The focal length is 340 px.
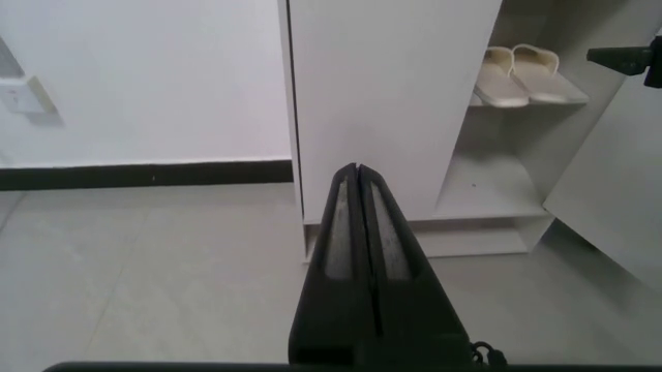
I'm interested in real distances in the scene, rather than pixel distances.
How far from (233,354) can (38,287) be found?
42.6cm

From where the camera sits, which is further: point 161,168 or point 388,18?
point 161,168

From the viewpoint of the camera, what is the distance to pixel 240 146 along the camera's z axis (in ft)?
2.631

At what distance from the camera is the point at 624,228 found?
515 millimetres

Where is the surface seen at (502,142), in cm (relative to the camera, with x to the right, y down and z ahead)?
(39.5, -11.0, 75.2)

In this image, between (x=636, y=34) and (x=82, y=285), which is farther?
(x=82, y=285)

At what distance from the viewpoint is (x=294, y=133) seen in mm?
481

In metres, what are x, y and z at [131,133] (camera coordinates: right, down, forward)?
(-0.440, -0.129, 0.761)

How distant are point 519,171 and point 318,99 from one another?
48.3 cm

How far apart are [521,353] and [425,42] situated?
55.8cm

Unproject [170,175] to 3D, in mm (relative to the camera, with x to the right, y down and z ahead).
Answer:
(-384, -39, 828)

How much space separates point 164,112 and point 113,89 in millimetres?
104

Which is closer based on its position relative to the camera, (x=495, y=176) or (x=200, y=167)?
(x=495, y=176)

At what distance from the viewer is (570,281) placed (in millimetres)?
698

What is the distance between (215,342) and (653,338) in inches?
31.81

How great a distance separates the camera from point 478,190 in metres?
0.663

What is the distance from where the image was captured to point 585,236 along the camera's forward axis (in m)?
0.576

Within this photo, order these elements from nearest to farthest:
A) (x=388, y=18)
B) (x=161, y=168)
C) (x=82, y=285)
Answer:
(x=388, y=18) < (x=82, y=285) < (x=161, y=168)

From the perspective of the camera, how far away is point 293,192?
845mm

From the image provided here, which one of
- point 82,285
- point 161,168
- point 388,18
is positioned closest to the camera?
point 388,18

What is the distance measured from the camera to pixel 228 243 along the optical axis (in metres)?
0.746

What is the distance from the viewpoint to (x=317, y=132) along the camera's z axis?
0.488m

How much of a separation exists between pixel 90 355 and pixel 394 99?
0.638 meters
